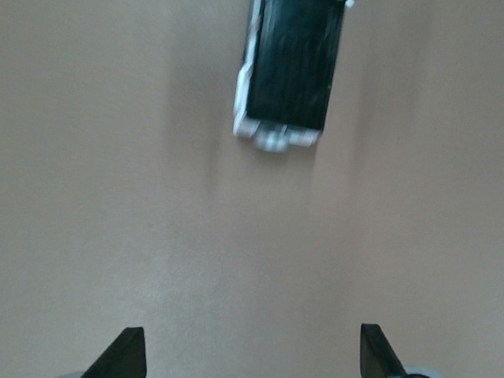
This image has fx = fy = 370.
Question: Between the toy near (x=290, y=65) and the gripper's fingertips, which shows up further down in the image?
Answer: the gripper's fingertips

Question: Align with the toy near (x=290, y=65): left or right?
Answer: right

